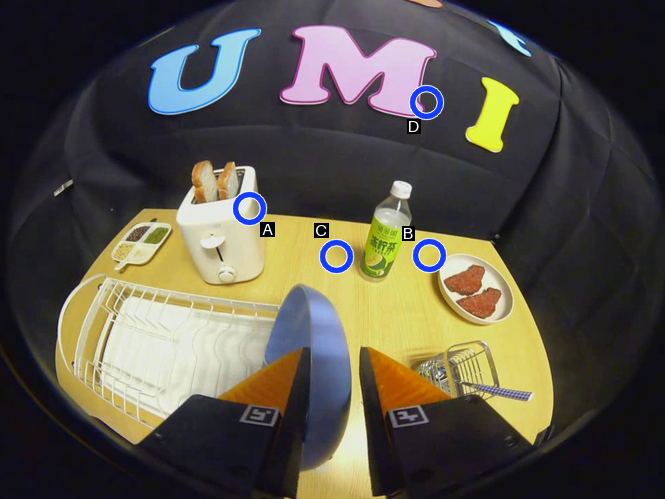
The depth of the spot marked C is 18 in.
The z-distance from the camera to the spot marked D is 16 in.
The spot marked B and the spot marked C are 9 in apart.
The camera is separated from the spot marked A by 12 in.
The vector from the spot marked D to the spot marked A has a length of 20 in.
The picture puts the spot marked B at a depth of 19 in.
